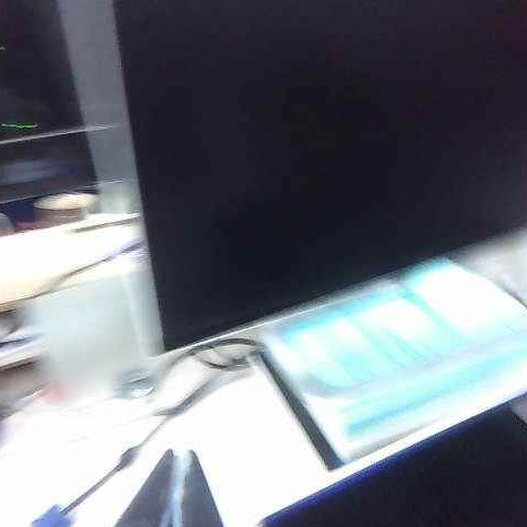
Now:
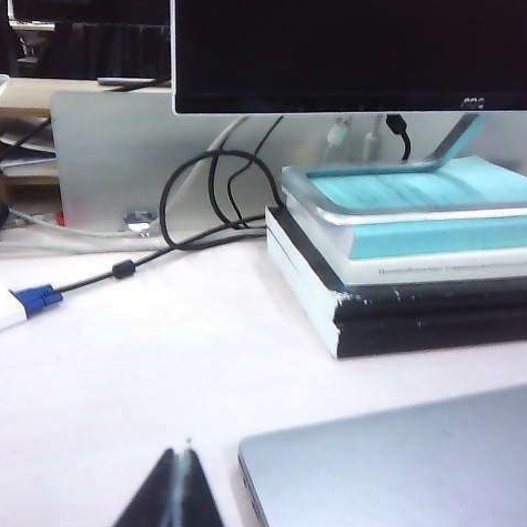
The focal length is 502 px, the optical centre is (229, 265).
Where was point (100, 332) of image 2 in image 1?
out of view
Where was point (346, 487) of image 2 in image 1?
out of view
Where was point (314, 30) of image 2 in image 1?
[272, 259]
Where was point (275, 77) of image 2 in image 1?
[244, 302]
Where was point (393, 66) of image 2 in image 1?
[351, 261]
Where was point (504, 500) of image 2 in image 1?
out of view
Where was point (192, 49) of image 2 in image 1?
[162, 307]
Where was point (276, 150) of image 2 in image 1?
hidden
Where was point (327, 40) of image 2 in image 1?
[286, 262]
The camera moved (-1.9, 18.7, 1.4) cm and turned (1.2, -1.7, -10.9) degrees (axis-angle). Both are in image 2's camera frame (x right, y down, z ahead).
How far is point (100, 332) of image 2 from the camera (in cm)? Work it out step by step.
Match in image 1: out of view, so can't triangulate
Estimated depth ≈ 43.5 cm
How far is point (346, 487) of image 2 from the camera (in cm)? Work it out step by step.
Match in image 1: out of view, so can't triangulate
Estimated depth ≈ 28.5 cm
